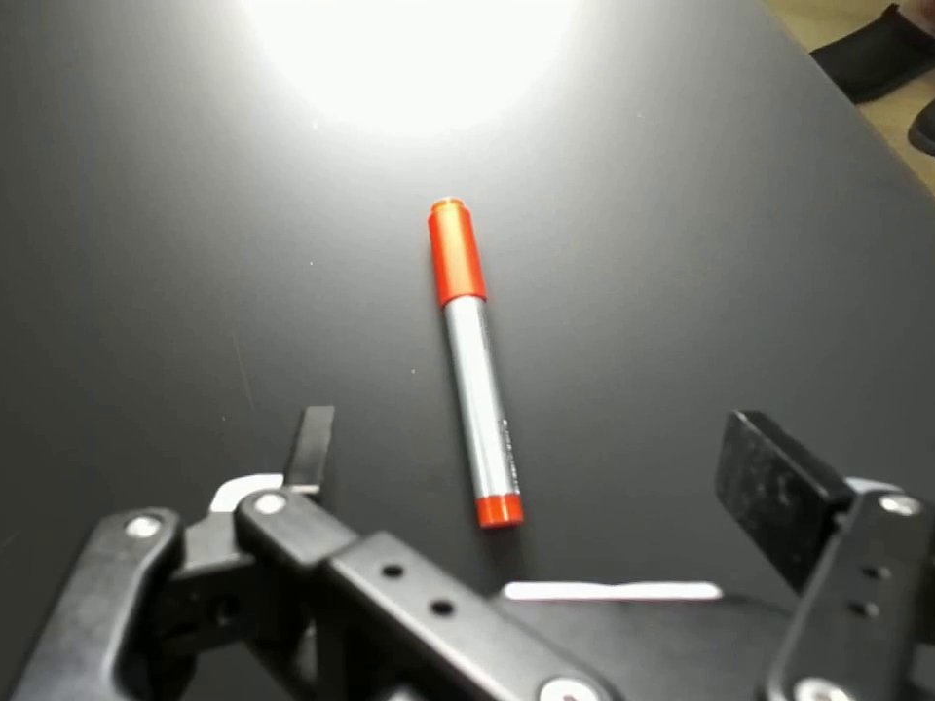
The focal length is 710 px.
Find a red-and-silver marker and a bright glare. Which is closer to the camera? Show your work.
Red-and-silver marker: at (473, 365), depth ≈ 28.1 cm
Bright glare: at (409, 49), depth ≈ 35.9 cm
Depths: 28.1 < 35.9
Closer: red-and-silver marker
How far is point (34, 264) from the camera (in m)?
0.336
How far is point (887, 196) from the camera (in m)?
0.303
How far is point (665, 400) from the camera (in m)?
0.281
